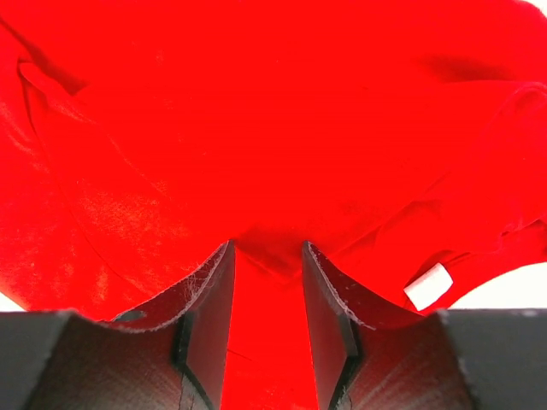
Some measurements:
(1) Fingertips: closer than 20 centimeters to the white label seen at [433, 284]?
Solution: yes
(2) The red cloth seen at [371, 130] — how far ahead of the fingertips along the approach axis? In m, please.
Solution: about 0.044 meters
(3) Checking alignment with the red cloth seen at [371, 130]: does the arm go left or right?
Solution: right
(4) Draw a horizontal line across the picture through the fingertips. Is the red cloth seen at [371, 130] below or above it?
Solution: above
